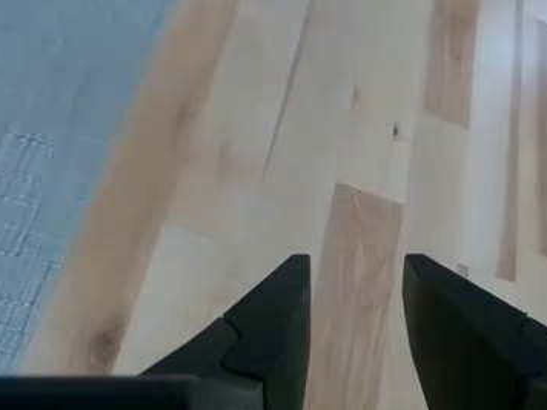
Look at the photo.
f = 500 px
### Please tell me the depth of the spot at <223, 209> as seen from the camera. In meters, please. A rough figure will do. Just the number.
0.27

### Please tell me the depth of the spot at <86, 65> as seen from the camera. In meters, please. A rough figure will do. Just the number.
0.27

### Please tell me the depth of the spot at <285, 37> as seen from the camera. In meters, please. A rough figure will do. Just the number.
0.32

